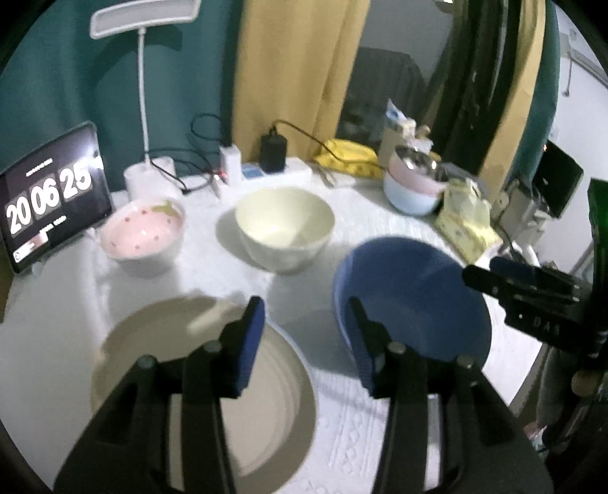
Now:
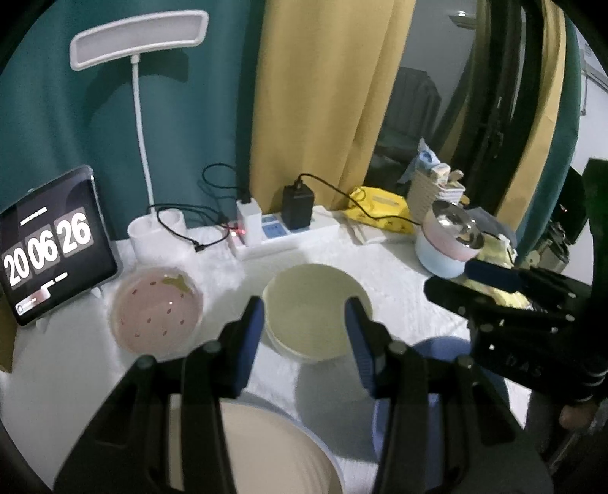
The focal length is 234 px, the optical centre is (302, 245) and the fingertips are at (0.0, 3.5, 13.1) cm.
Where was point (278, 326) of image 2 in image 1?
[254, 236]
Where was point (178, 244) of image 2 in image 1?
[167, 185]
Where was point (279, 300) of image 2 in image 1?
[255, 215]
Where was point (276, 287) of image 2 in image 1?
[252, 206]
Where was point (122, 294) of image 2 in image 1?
[115, 221]
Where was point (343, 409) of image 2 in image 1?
[315, 316]
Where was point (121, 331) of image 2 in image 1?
[112, 249]
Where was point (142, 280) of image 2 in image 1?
[135, 210]
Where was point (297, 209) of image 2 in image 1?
[273, 154]
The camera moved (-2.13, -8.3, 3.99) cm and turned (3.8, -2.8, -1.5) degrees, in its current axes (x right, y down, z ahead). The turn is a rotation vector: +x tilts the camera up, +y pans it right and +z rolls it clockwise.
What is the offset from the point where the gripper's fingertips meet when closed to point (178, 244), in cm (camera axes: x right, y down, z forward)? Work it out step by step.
Same point in image 1: (167, 185)
Lens distortion: too large to triangulate
Depth by eye ≈ 31.2 cm
Right of the camera ≈ -18.5 cm
Down from the camera ≈ -0.1 cm
From the fingertips = (right, down, depth) − fingertips = (-18.5, -0.1, 31.2) − (0.0, 3.5, 13.1) = (-18.5, -3.6, 18.1) cm
Is that point where the fingertips would close? no
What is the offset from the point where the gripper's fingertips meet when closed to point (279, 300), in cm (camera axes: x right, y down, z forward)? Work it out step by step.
Same point in image 1: (255, 215)
Lens distortion: small
With the camera's turn undone = (255, 215) rotated by (-3.8, 2.8, 1.5) degrees = (268, 230)
Parallax in y = 230 − 300 = -70 px
Pixels from centre = 230 − 245 = -15 px
Depth = (focal length × move down − pixels from centre × move ahead) ÷ parallax = (234 × (-8.3) − (-15) × 3.99) ÷ (-70) = (-1942.2 − (-59.85)) ÷ (-70) = -1882.35 ÷ (-70) = 26.9 cm
Right of the camera = (x − centre x) × depth ÷ focal length = (279 − 302) × 26.9 ÷ 234 = -2.6 cm
Down from the camera = (y − centre y) × depth ÷ focal length = (300 − 245) × 26.9 ÷ 234 = 6.3 cm
From the fingertips = (right, down, depth) − fingertips = (-2.6, 6.3, 26.9) − (0.0, 3.5, 13.1) = (-2.6, 2.8, 13.8) cm
Is that point where the fingertips would close? no
